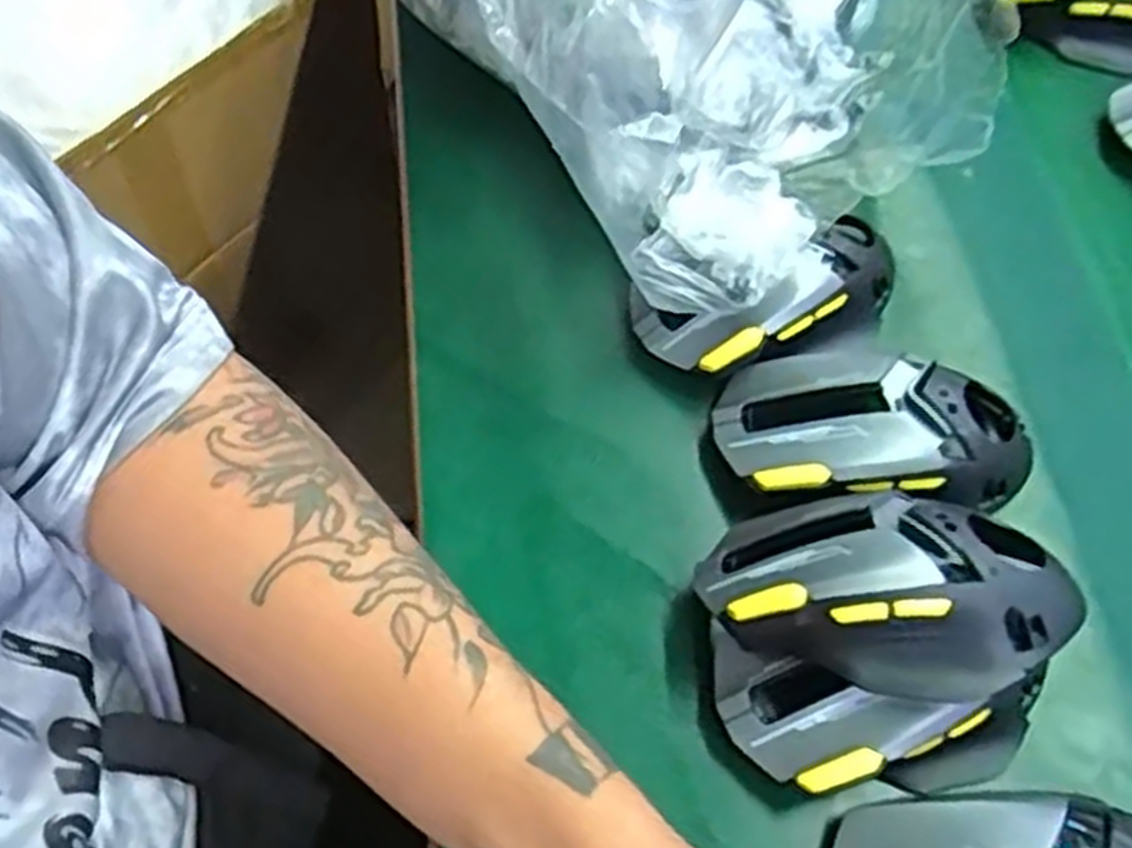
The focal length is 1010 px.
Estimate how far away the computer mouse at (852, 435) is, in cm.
39.6
